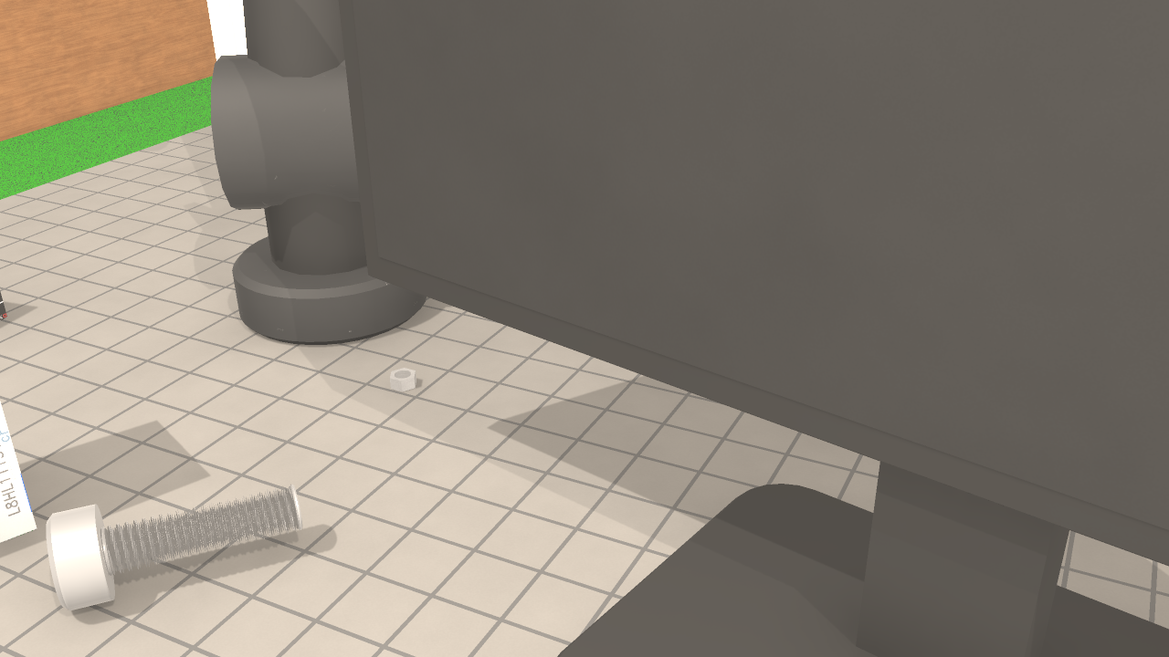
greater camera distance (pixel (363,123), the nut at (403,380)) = the nut at (403,380)
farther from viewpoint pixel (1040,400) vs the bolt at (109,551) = the bolt at (109,551)
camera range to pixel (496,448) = 0.526 metres
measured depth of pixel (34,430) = 0.545 metres
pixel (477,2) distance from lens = 0.379 metres
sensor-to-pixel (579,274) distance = 0.395 metres
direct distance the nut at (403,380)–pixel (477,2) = 0.246 metres
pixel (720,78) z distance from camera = 0.328 metres
